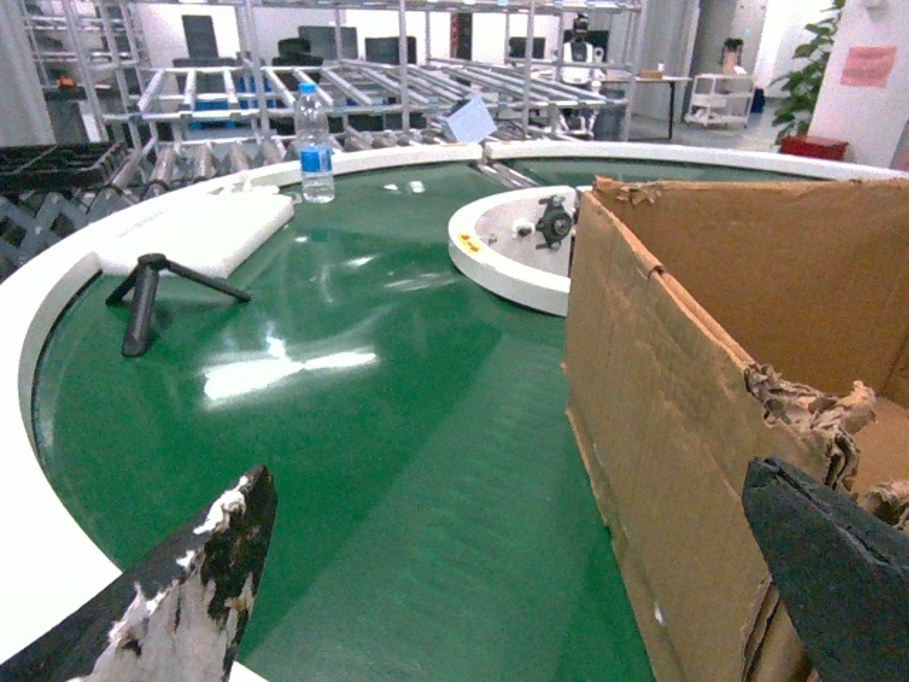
**How far are the pincers' tips from the box at (669,412)?**
Approx. 7.1 inches

